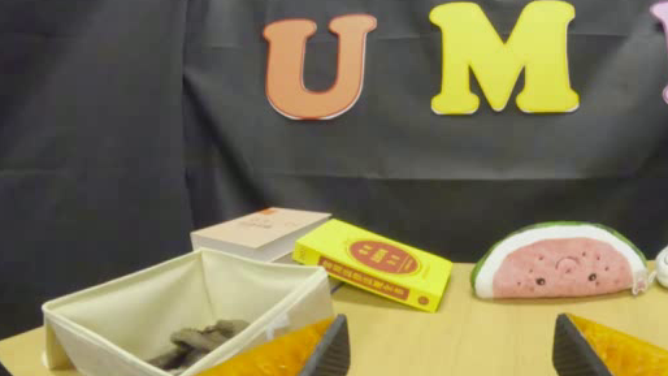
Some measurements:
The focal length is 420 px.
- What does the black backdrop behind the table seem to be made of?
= Fabric, like a cloth sheet
- How much farther off is pixel column 178, row 163 than the soft fabric box located at column 139, row 315 in mm? Number only.
= 769
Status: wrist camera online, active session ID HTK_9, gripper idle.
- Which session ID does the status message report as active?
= HTK_9
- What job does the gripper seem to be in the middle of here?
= Unclear, perhaps tabletop pick-and-place
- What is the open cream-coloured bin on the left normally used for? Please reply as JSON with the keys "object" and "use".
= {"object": "open cream-coloured bin", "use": "storing and organising small items"}
